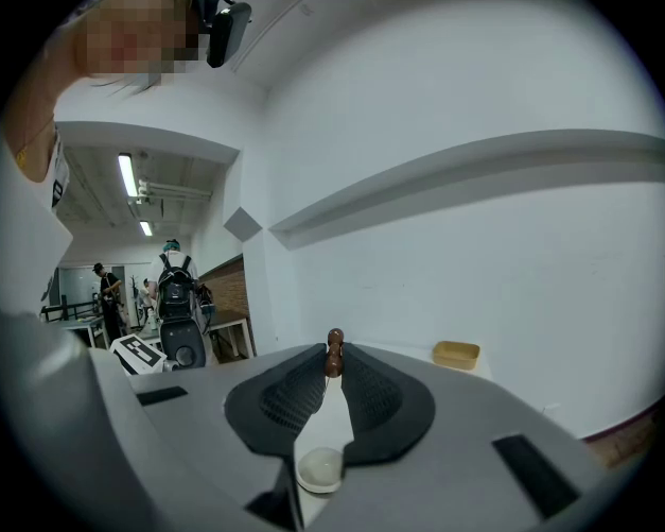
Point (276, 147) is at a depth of 41.4 inches.
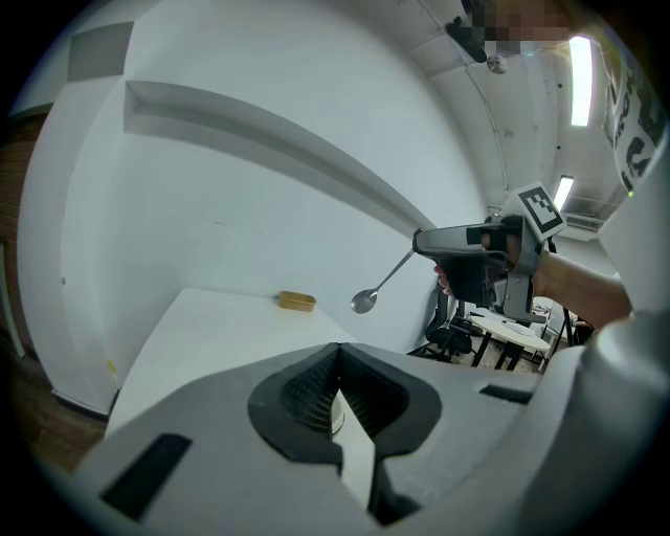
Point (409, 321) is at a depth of 64.6 inches.
